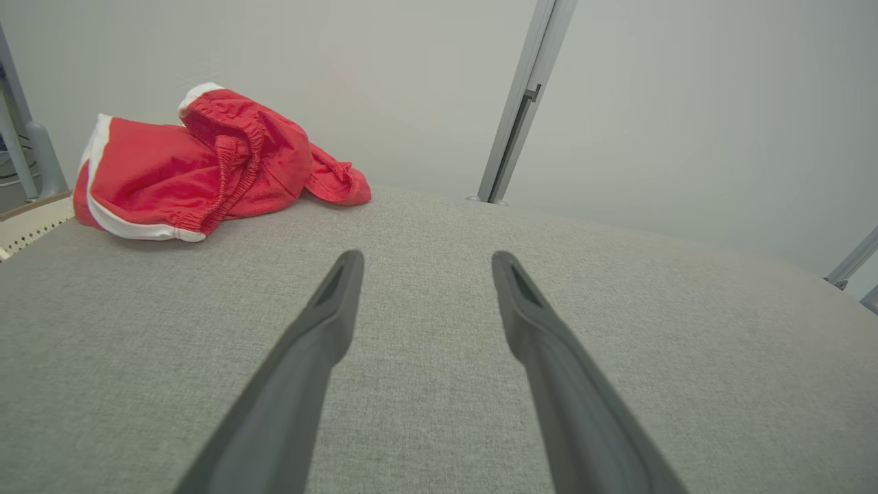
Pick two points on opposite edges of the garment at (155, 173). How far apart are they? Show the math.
True span ≈ 21.1 cm
Opposite edges: (74, 192), (307, 138)
Apparent span = √((307 - 74)² + (192 - 138)²) = 239 px
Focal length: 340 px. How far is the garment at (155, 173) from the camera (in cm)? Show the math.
Distance = focal length · true span / apparent span = 340 · 21.1 / 239 = 30.0 cm
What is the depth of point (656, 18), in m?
0.590
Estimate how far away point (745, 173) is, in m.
0.745
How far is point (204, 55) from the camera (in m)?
0.613
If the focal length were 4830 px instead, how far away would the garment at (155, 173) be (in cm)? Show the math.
Distance = focal length · true span / apparent span = 4830 · 21.1 / 239 = 426.4 cm
